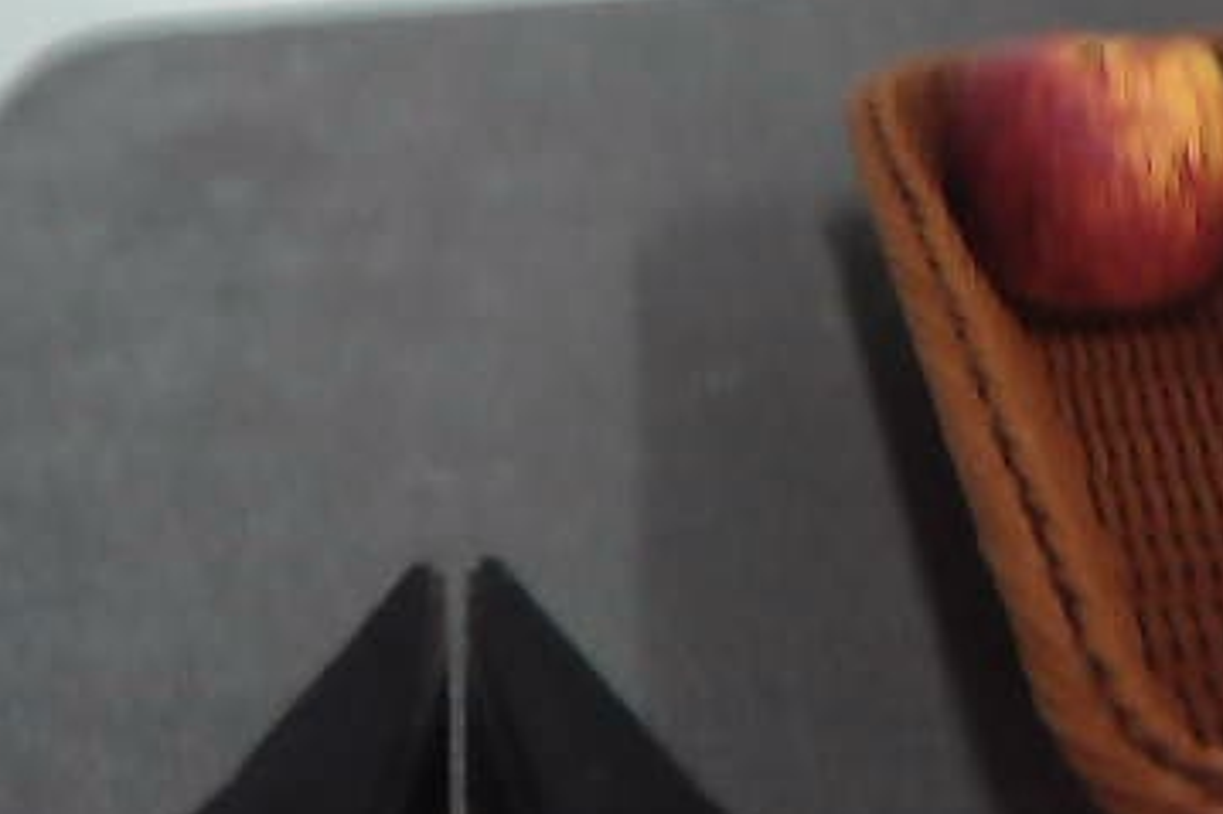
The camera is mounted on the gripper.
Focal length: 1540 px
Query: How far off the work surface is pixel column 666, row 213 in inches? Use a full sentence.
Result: Pixel column 666, row 213 is 0.0 inches above the work surface.
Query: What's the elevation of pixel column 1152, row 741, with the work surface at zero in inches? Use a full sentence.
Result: Pixel column 1152, row 741 is 2.1 inches above the work surface.
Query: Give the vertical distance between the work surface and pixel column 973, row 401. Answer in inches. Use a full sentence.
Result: Relative to the work surface, the height of pixel column 973, row 401 is 2.2 inches.
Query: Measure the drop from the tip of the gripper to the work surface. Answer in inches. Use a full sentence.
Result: The tool tip's height over the work surface is 5.5 inches.
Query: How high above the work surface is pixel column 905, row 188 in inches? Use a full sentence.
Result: Relative to the work surface, the height of pixel column 905, row 188 is 2.3 inches.
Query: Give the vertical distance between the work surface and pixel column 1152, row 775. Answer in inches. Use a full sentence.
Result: Measured up from the work surface, pixel column 1152, row 775 is at 2.2 inches.
